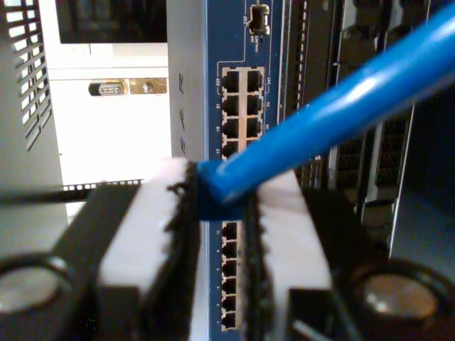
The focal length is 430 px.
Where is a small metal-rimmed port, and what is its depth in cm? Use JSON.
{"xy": [231, 78], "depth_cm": 25.2}
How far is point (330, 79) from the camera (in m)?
0.257
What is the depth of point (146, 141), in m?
2.628
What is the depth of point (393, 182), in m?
0.287
